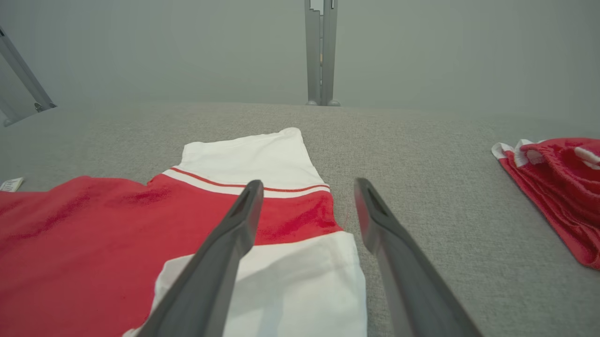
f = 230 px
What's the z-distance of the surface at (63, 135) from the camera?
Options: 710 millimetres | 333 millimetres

333 millimetres

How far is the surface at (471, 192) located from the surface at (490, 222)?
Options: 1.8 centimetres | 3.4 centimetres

3.4 centimetres

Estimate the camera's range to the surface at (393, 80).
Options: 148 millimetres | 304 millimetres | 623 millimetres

623 millimetres

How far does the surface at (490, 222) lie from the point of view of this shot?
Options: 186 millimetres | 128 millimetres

186 millimetres

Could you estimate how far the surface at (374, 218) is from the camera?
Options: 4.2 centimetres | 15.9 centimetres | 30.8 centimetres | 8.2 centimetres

8.2 centimetres

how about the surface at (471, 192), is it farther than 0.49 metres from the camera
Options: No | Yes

No

